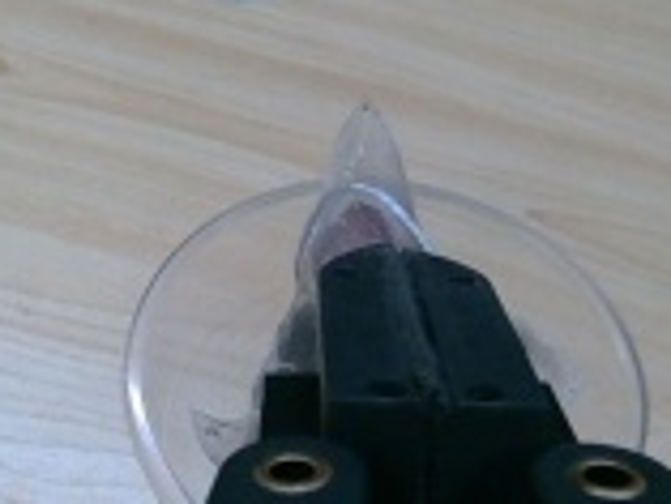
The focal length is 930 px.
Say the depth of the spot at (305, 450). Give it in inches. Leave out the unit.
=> 3.1
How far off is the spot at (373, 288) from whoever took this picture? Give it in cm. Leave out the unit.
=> 11.8
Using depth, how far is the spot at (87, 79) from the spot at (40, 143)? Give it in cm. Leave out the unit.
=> 3.3
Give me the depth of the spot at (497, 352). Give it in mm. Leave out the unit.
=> 93
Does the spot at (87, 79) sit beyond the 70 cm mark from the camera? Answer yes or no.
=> No.
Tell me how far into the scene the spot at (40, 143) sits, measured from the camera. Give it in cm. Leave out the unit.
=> 28.1
